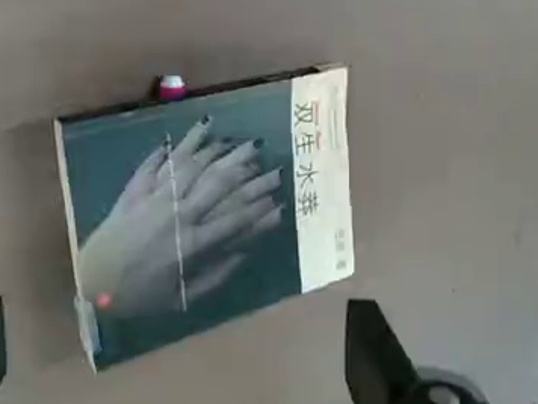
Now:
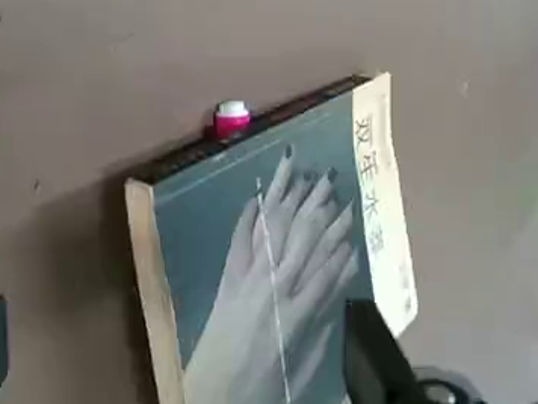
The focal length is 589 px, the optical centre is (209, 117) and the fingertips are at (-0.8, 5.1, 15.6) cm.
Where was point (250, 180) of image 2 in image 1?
[159, 134]
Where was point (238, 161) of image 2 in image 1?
[148, 118]
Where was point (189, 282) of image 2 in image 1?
[88, 193]
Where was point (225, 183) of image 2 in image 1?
[133, 132]
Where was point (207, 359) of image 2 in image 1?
[101, 247]
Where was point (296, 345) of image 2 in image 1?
[197, 260]
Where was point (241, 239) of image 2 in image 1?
[144, 174]
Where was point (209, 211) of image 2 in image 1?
[113, 149]
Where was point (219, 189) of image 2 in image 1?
[126, 136]
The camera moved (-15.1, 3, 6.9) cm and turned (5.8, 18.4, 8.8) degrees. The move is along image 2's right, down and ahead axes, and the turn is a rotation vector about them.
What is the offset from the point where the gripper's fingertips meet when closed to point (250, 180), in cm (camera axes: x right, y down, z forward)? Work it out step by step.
Match in image 1: (159, 134)
Lens distortion: small
With the camera's turn undone = (159, 134) rotated by (-5.8, -18.4, -8.8) degrees = (-36, 222)
Parallax in x = -36 − 250 = -286 px
Pixels from centre = -36 − 209 = -245 px
Depth = (focal length × move right − pixels from centre × move ahead) ÷ parallax = (589 × (-15.1) − (-245) × 6.9) ÷ (-286) = (-8893.9 − (-1690.5)) ÷ (-286) = -7203.4 ÷ (-286) = 25.2 cm
Right of the camera = (x − centre x) × depth ÷ focal length = (250 − 209) × 25.2 ÷ 589 = 1.8 cm
Down from the camera = (y − centre y) × depth ÷ focal length = (180 − 117) × 25.2 ÷ 589 = 2.7 cm
From the fingertips = (right, down, depth) − fingertips = (1.8, 2.7, 25.2) − (-0.8, 5.1, 15.6) = (2.6, -2.4, 9.6) cm
Would the fingertips close on that exact spot? no
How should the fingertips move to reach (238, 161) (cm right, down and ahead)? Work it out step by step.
Match in image 1: (148, 118)
Lens distortion: small
With the camera's turn undone = (148, 118) rotated by (-5.8, -18.4, -8.8) degrees = (-52, 207)
Parallax in x = -52 − 238 = -290 px
Pixels from centre = -52 − 209 = -261 px
Depth = (focal length × move right − pixels from centre × move ahead) ÷ parallax = (589 × (-15.1) − (-261) × 6.9) ÷ (-290) = (-8893.9 − (-1800.9)) ÷ (-290) = -7093 ÷ (-290) = 24.5 cm
Right of the camera = (x − centre x) × depth ÷ focal length = (238 − 209) × 24.5 ÷ 589 = 1.2 cm
Down from the camera = (y − centre y) × depth ÷ focal length = (161 − 117) × 24.5 ÷ 589 = 1.8 cm
From the fingertips = (right, down, depth) − fingertips = (1.2, 1.8, 24.5) − (-0.8, 5.1, 15.6) = (2.0, -3.3, 8.9) cm
Would the fingertips close on that exact spot? no
